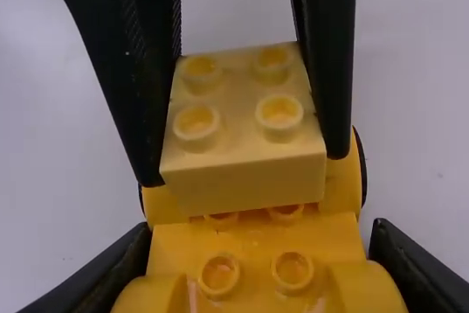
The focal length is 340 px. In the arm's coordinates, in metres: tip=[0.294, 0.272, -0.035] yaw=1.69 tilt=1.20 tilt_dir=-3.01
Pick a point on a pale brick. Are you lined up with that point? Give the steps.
Pale brick: at (245, 124)
Going straight down, the gripper lands at: (264, 240)
Gap right in the picture ~ -0.002 m
Gap up in the picture ~ 0.010 m
Picture right, in the arm's axes = (cos(yaw), sin(yaw)) = (cos(1.69), sin(1.69)) = (-0.119, 0.993)
Picture up, in the arm's axes = (-sin(yaw), cos(yaw)) = (-0.993, -0.119)
Move = gap right * picture right + gap up * picture up = -0.002 * (-0.119, 0.993) + 0.010 * (-0.993, -0.119) = (-0.010, -0.003) m
Goal = tip + move = (0.294, 0.272) + (-0.010, -0.003) = (0.284, 0.269) m
Length of the move = sqrt((-0.010)**2 + (-0.003)**2) = 0.010 m
Lined up (within 0.02 m)? 0.010 < 0.02, so yes
